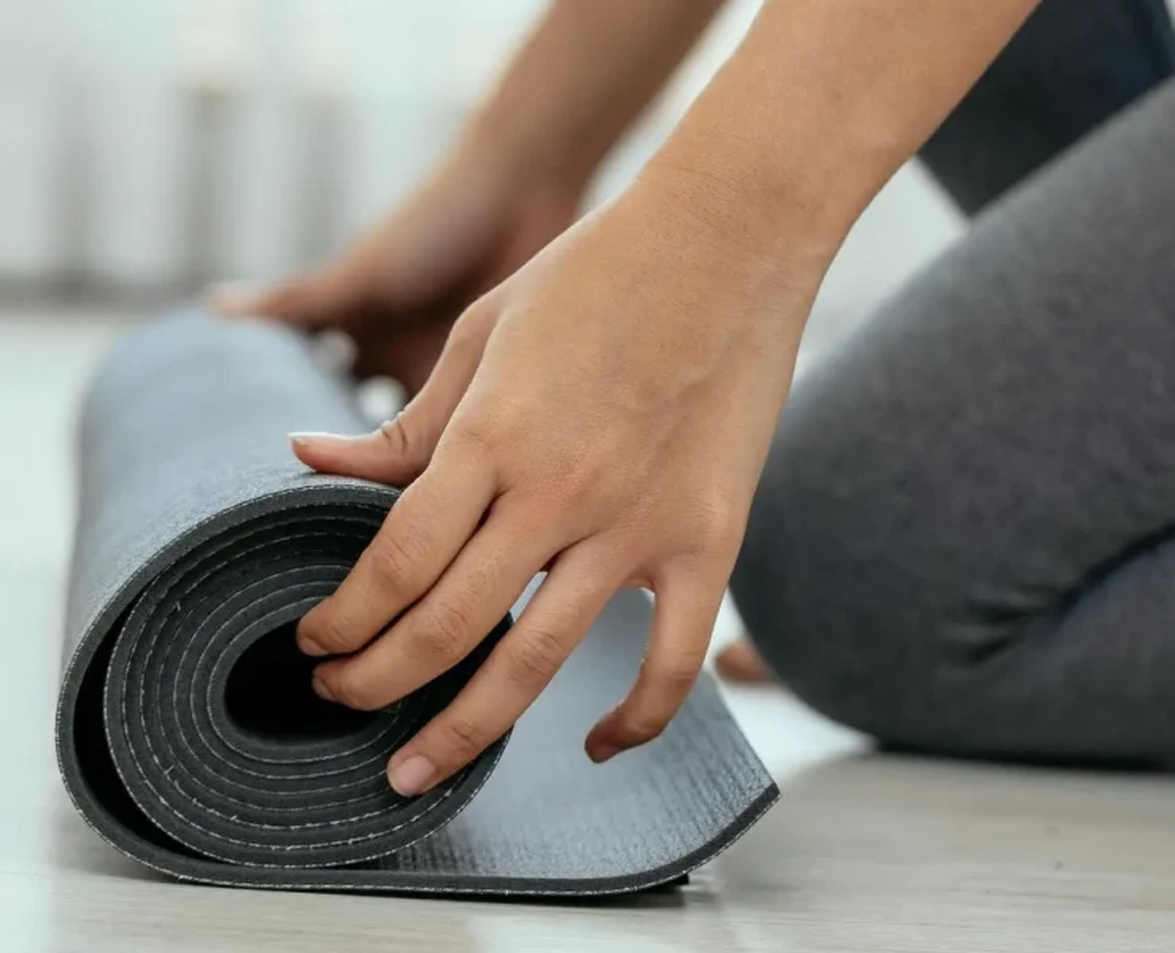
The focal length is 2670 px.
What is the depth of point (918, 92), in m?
0.652
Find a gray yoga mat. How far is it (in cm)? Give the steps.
Location: (242, 682)
Edge pixels: (83, 497), (654, 885)
Span in pixels = √((654 − 83)² + (885 − 497)²) = 690 px
True span ≈ 16.5 cm
Depth = focal length × true span / span in pixels = 2670 × 16.5 / 690 = 63.8 cm
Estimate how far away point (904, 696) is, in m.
0.806
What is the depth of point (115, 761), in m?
0.620
